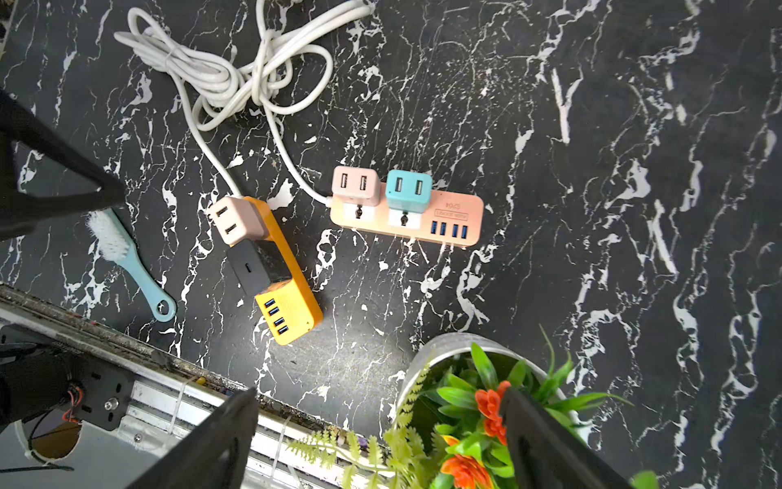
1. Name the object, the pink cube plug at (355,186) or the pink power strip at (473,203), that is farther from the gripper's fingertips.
the pink power strip
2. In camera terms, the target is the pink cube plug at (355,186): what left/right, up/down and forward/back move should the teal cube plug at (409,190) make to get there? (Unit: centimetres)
left 4.8 centimetres, then up 0.5 centimetres, then forward 0.6 centimetres
